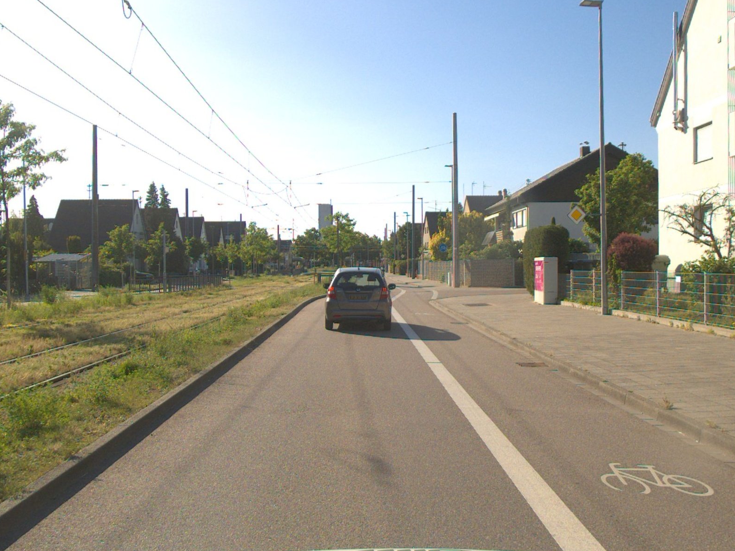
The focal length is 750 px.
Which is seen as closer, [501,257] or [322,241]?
[501,257]

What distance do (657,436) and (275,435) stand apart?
370 centimetres

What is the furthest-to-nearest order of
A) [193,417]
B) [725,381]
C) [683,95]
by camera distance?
[683,95] → [725,381] → [193,417]

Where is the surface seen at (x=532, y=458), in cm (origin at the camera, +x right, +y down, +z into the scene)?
(139, 147, 634)

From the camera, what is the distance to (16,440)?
6352 millimetres

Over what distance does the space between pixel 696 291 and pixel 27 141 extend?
18.5m

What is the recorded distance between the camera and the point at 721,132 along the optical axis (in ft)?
84.5

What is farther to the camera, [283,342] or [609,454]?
[283,342]

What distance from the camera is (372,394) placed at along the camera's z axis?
31.6ft

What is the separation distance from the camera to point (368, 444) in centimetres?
694

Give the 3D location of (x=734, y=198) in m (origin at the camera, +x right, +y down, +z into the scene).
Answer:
(12.15, -2.44, 24.72)

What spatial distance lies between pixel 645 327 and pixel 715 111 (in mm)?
12675

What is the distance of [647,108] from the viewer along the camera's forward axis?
3221 cm

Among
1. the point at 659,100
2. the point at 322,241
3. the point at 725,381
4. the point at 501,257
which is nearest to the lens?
the point at 725,381

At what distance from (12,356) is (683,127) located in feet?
81.9

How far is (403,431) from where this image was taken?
24.3ft

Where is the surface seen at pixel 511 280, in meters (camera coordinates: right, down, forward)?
(9.79, 0.31, 51.06)

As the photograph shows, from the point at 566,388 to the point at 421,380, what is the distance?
2015 millimetres

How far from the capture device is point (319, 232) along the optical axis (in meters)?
67.3

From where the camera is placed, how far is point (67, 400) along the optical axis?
8215 mm

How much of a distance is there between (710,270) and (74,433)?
15149 millimetres

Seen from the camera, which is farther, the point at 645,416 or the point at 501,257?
the point at 501,257

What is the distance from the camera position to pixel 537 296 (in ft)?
95.4
